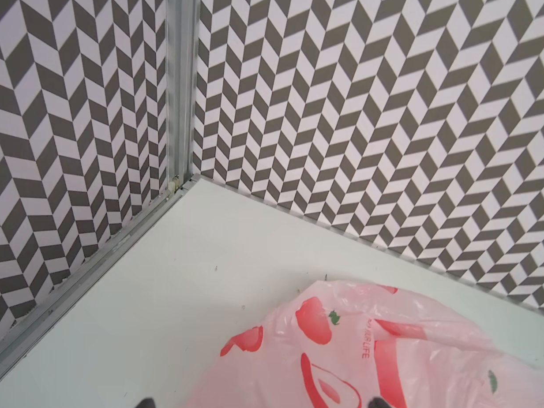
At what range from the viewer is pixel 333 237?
488 mm

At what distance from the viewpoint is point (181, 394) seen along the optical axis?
25.1 cm

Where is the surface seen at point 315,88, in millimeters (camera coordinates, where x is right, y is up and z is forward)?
(58, 147, 434)

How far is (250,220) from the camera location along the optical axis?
0.46m

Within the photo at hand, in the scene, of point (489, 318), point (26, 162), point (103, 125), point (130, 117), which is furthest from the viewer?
point (489, 318)

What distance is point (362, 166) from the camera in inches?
18.25

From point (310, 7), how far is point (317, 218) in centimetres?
28.2

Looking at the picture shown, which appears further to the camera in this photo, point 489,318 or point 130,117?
point 489,318

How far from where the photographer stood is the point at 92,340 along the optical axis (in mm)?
269

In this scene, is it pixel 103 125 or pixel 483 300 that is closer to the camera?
pixel 103 125

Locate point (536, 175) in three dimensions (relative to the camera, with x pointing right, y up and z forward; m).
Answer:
(0.330, 0.032, 0.411)

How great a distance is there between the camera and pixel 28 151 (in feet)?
0.86

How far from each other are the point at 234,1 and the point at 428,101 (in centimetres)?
27.5

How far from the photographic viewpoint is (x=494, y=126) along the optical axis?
401mm

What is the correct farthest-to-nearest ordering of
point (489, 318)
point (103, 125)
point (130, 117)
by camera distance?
point (489, 318), point (130, 117), point (103, 125)

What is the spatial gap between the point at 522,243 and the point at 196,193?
1.588 ft

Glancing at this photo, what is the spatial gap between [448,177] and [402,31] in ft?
0.61

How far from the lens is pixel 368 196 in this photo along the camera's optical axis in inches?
18.92

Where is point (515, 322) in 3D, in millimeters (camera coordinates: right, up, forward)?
(363, -168, 465)

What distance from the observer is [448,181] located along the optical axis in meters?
0.44

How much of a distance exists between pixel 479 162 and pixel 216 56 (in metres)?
0.38

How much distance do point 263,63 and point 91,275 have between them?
0.35 meters
